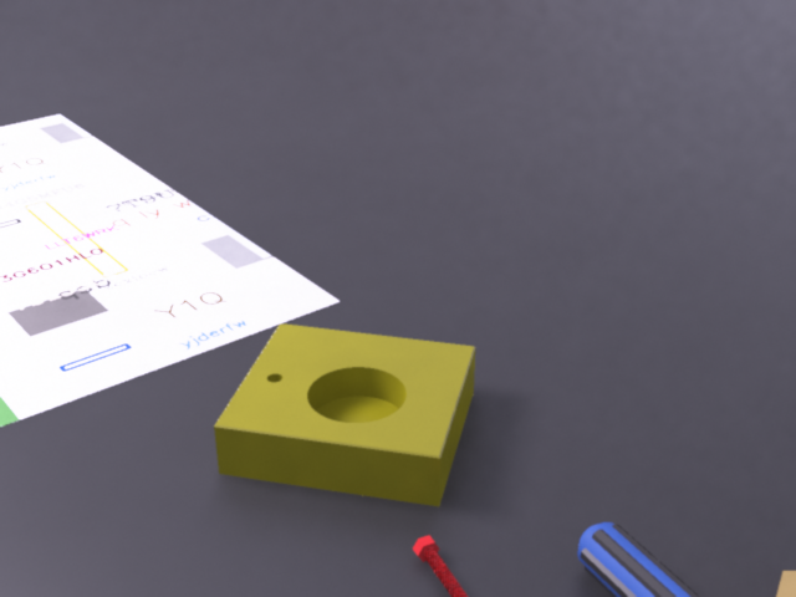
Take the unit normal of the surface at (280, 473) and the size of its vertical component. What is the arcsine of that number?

Approximately 0 deg.

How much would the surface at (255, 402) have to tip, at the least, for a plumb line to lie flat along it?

Approximately 90 deg.

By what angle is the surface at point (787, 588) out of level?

Approximately 0 deg.

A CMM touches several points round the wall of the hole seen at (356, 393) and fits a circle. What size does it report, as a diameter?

Approximately 0.033m.

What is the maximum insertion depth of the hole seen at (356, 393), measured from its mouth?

Approximately 0.012m.

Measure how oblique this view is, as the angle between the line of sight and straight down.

Approximately 61 deg.

